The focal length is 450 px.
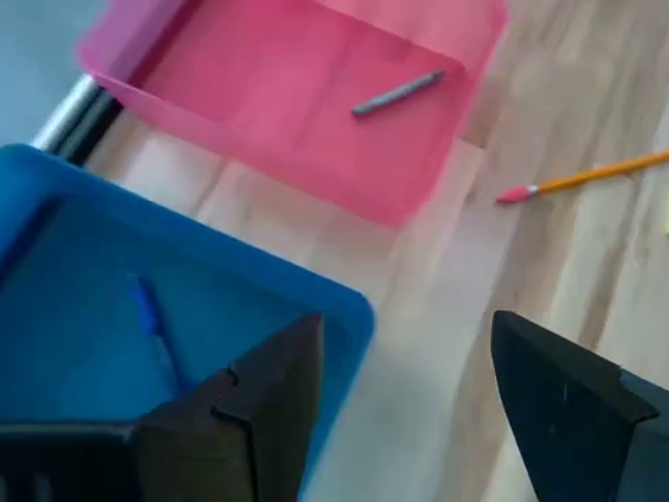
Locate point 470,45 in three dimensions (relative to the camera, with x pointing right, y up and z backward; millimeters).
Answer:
(122, 184, -394)

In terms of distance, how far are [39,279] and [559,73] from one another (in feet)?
1.464

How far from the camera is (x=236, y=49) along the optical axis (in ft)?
1.283

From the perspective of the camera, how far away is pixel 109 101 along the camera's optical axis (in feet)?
1.204

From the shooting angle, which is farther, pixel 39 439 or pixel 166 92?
pixel 166 92

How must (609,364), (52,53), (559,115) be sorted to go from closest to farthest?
1. (609,364)
2. (559,115)
3. (52,53)

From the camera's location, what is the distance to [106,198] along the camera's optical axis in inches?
12.52

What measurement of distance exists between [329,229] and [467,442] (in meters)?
0.180

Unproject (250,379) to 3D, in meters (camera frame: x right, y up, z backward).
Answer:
(-0.013, -0.020, -0.071)

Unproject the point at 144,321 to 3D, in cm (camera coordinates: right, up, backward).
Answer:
(-12.9, -4.8, -31.9)

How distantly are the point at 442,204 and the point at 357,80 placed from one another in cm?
13.1

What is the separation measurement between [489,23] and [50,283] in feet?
1.352

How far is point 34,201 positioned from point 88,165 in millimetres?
48

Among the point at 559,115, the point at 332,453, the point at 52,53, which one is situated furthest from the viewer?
the point at 52,53

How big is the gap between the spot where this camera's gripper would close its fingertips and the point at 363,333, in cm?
20.0

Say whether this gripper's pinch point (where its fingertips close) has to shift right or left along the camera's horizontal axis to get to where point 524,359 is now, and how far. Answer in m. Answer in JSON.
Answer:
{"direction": "right", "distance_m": 0.017}

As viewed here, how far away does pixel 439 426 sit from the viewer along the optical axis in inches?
11.86

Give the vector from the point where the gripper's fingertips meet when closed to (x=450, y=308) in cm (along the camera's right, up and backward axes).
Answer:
(6.6, -2.2, -21.7)

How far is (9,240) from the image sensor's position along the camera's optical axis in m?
0.329

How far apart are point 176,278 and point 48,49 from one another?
263 mm

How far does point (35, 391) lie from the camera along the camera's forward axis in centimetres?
31.3

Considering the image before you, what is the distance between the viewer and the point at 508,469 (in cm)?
29.2

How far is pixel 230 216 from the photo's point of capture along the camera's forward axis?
1.149ft

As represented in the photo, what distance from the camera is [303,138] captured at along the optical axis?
36.7 centimetres

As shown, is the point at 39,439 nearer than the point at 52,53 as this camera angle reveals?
Yes

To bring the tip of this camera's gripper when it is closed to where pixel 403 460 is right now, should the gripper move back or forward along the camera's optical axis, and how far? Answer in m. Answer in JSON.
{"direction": "forward", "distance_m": 0.188}

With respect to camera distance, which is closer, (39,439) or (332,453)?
(39,439)
